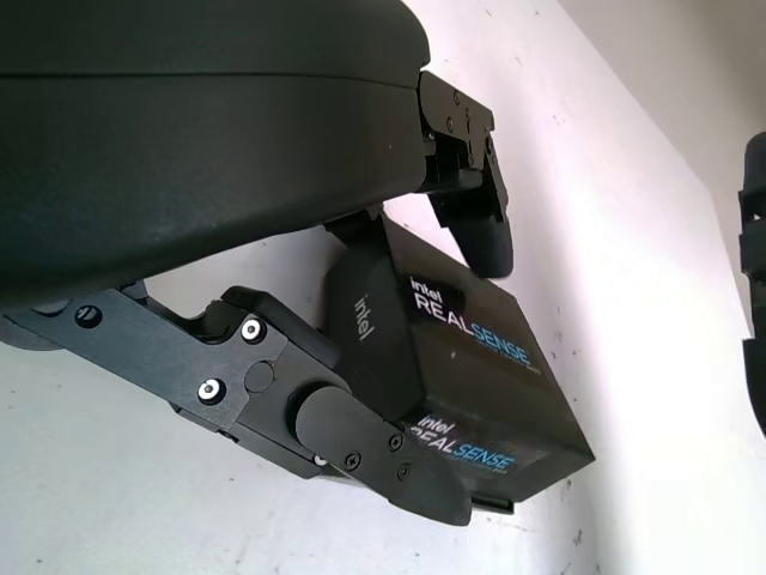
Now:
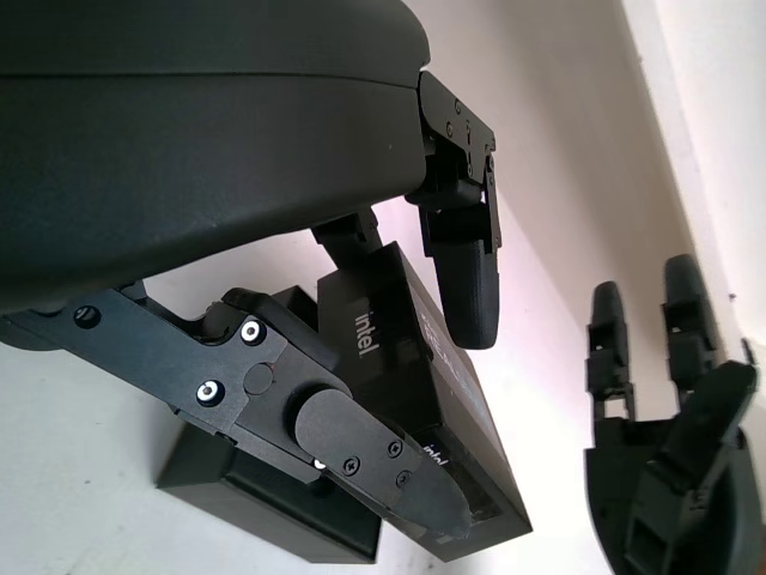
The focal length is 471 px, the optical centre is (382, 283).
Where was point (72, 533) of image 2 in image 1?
[232, 539]
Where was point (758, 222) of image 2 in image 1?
out of view
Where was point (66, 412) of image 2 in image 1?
[198, 439]
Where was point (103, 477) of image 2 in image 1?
[245, 486]
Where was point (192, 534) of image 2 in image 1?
[335, 517]
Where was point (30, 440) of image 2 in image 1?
[175, 469]
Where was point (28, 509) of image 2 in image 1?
[191, 527]
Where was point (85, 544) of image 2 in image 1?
[245, 545]
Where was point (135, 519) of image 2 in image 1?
[282, 515]
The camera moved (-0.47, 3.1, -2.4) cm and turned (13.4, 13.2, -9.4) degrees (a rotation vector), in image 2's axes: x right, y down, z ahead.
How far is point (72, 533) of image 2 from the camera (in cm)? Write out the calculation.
Same point in image 1: (232, 539)
Lens distortion: small
Corrected for the turn = (232, 539) rotated by (-13.4, -13.2, 9.4) degrees = (-11, 707)
Shift in y = 707 - 533 = 174 px
Pixels from centre = 707 - 283 = 424 px
Depth = (focal length · move down - pixels from centre · move ahead) / shift = (471 · 3.1 - 424 · (-2.4)) / 174 = (1460.1 - (-1017.6)) / 174 = 2477.7 / 174 = 14.2 cm
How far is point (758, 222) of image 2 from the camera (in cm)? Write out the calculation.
Same point in image 1: out of view, so can't triangulate
Depth by eye ≈ 64.8 cm
